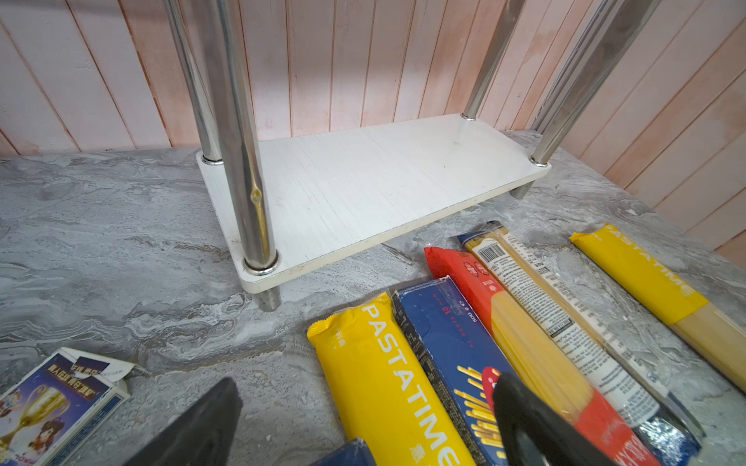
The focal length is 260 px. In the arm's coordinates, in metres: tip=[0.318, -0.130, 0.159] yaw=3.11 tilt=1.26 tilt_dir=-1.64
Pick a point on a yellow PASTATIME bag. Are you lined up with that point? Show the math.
Yellow PASTATIME bag: at (392, 411)
Where the gripper would land if lowered straight down: (346, 437)
Offset right in the picture ≈ 0.037 m
Offset up in the picture ≈ 0.024 m
Picture right, in the arm's axes = (cos(yaw), sin(yaw)) = (cos(3.11), sin(3.11)) = (-1.000, 0.032)
Picture up, in the arm's axes = (-sin(yaw), cos(yaw)) = (-0.032, -1.000)
Move = offset right * picture right + offset up * picture up = 0.037 * (-1.000, 0.032) + 0.024 * (-0.032, -1.000) = (-0.038, -0.023) m
New position = tip + move = (0.318, -0.130) + (-0.038, -0.023) = (0.280, -0.153) m
Distance to move = sqrt((-0.038)^2 + (-0.023)^2) = 0.044 m
Lined up (within 0.02 m)? 0.044 >= 0.02, so no
